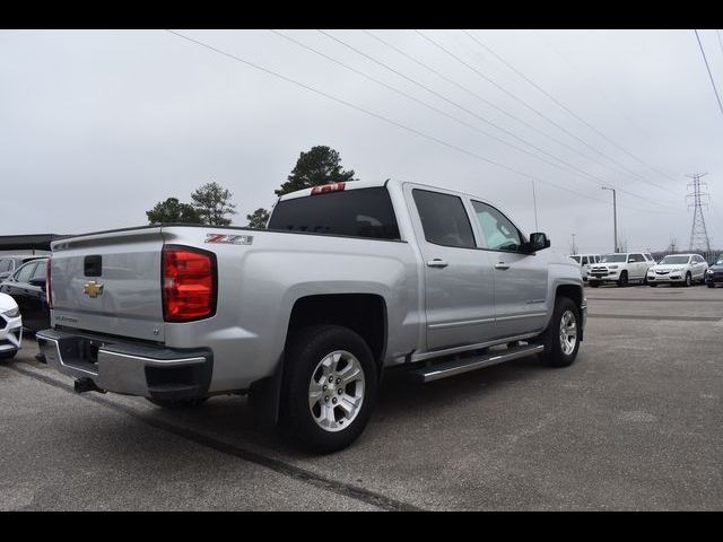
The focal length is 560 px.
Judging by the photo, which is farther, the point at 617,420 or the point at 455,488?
the point at 617,420

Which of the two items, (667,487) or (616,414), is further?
(616,414)

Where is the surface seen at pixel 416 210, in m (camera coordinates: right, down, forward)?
(0.47, -0.52, 4.77)

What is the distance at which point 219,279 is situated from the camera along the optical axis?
3.17 metres

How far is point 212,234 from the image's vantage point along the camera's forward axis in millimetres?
3221

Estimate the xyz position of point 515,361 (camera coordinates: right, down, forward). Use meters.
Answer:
(2.01, 1.19, 7.30)

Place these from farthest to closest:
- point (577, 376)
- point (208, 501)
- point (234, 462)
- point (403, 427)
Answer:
point (577, 376) > point (403, 427) > point (234, 462) > point (208, 501)

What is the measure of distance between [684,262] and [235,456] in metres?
29.3

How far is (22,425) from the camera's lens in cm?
457

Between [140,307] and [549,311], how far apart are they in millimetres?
4625

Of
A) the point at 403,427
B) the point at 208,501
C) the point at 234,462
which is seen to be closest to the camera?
the point at 208,501

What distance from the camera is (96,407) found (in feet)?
16.9

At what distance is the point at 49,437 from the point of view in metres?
4.25

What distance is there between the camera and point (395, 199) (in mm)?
4684

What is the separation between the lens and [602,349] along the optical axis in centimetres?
816

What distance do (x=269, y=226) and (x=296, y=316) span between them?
2.13 meters

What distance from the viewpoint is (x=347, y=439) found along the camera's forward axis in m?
3.84

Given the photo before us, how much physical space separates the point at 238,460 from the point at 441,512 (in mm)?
1472

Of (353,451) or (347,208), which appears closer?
(353,451)

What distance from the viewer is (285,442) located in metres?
3.85

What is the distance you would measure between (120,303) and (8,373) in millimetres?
4452

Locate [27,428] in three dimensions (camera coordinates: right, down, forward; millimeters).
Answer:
(-2671, 1261, 4477)

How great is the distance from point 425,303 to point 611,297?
61.4 ft
